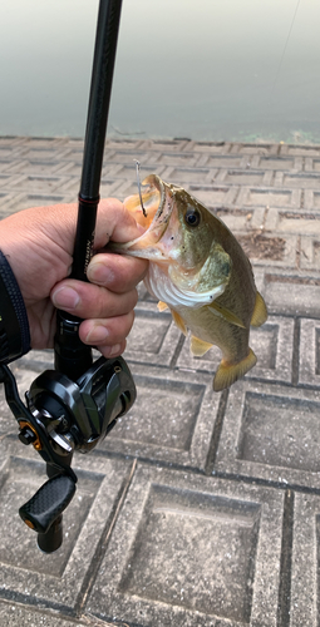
the fish near column 197, row 275 depth estimate: 24.8in
